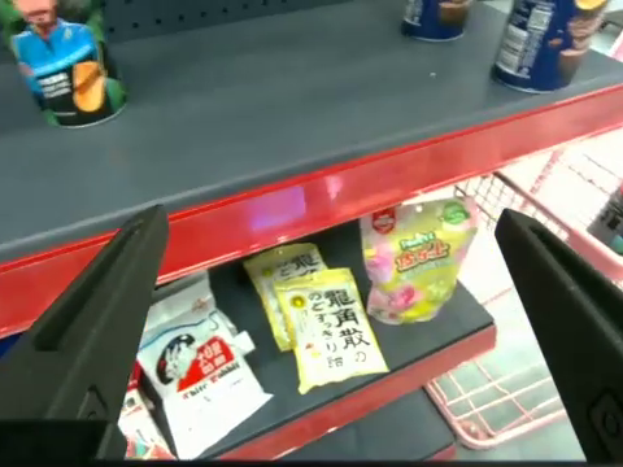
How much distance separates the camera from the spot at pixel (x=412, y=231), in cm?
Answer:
approx. 59.7cm
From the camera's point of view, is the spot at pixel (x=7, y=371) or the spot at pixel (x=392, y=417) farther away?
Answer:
the spot at pixel (x=392, y=417)
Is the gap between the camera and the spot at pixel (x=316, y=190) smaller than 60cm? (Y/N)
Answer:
Y
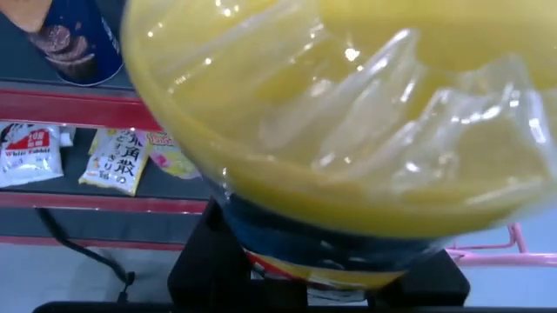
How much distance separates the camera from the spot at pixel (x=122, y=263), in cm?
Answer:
approx. 104.5cm
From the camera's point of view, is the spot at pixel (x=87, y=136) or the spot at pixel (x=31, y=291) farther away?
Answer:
the spot at pixel (x=31, y=291)
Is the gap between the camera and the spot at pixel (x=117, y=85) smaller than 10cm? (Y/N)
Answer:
N
